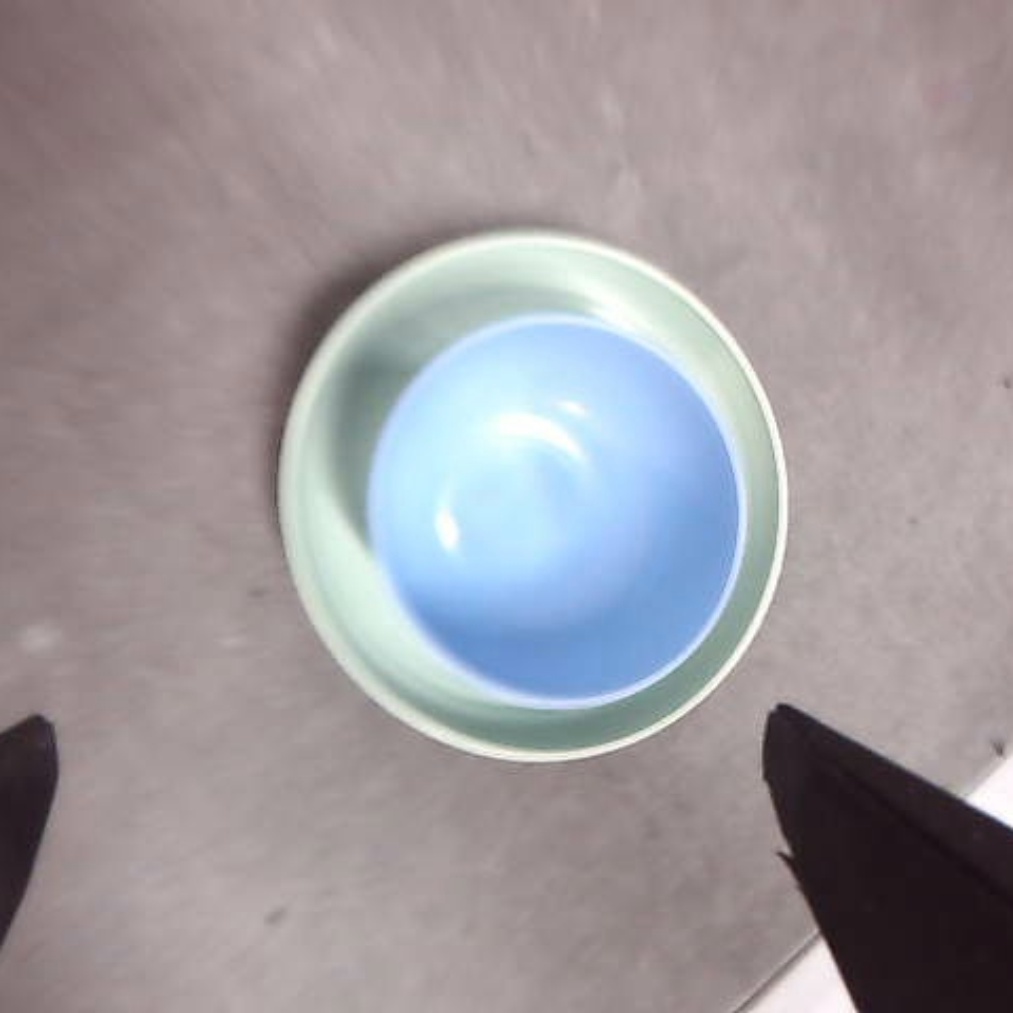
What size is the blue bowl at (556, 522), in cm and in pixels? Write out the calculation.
Actual size ≈ 13.8 cm
Edge pixels: (421, 371), (696, 646)
Size in pixels = √((696 − 421)² + (646 − 371)²) = 389 px
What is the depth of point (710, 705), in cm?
40.0
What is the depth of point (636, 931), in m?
0.387
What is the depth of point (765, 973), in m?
0.396
